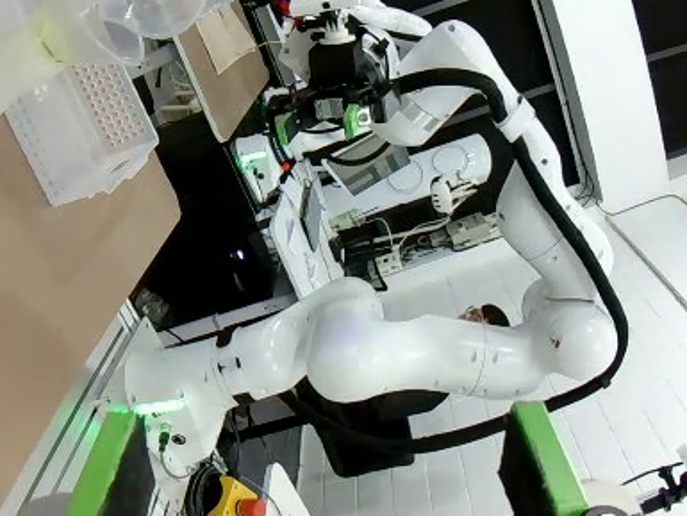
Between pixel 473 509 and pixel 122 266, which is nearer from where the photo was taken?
pixel 122 266

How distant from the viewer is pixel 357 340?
83.6 centimetres

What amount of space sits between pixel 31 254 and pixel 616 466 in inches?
111.86

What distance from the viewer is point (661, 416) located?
2864 mm

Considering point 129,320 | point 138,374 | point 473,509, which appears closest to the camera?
point 138,374

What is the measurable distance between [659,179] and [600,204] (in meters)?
0.553

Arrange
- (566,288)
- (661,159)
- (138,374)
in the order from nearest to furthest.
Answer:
(566,288) → (138,374) → (661,159)

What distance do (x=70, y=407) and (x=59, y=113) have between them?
0.388m

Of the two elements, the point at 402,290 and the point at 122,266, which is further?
the point at 402,290

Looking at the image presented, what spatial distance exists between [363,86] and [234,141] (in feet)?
4.574

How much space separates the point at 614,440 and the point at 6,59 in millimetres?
3104

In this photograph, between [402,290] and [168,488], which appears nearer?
[168,488]

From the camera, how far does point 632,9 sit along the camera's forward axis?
433.0cm

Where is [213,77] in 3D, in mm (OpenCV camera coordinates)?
(-406, -562, 1934)

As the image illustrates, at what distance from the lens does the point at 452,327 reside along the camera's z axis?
87.9 cm

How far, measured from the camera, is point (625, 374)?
322.4 cm

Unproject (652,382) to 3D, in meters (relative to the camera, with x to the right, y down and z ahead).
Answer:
(1.620, 0.660, 3.084)

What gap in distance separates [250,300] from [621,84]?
11.222ft

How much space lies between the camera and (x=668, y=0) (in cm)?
431.8

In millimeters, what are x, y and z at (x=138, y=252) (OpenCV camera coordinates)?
(-274, -6, 833)

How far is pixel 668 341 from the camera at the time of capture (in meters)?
3.279

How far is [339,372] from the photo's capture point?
82.6 cm

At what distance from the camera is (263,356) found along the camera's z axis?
899 mm
